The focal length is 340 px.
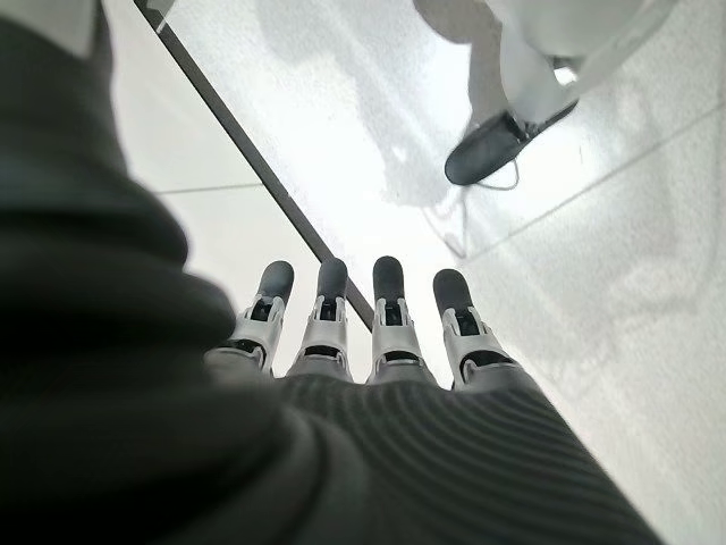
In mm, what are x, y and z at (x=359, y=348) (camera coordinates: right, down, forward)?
(37, 106, 494)

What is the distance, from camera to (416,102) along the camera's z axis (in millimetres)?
503

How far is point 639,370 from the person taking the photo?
471 mm

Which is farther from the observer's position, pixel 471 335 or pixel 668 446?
pixel 668 446

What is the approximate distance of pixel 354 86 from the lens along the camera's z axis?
52.8 centimetres

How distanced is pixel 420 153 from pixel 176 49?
443 millimetres

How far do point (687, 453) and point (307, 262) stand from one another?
1.955ft

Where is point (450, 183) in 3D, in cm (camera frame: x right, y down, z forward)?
(17.7, -14.0, 51.3)

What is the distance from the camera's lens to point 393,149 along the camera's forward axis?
52.9cm

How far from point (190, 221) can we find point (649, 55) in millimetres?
599

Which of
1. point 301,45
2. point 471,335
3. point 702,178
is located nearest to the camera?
point 471,335

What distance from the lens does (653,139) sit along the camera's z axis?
42.8 centimetres

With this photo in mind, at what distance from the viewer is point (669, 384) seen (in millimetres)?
461

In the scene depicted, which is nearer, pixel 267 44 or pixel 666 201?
pixel 666 201

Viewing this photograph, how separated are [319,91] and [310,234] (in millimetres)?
231

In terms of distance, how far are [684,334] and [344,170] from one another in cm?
54.2

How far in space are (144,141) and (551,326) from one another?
0.604 meters

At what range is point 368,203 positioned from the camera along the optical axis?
0.559 meters

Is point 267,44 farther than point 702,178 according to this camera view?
Yes

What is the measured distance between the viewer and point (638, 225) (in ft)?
1.497

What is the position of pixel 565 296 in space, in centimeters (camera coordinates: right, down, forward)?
(33.7, 3.1, 49.2)

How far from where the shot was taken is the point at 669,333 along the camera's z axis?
46.4 cm

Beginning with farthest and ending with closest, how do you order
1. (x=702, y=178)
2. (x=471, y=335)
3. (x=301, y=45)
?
(x=301, y=45), (x=702, y=178), (x=471, y=335)
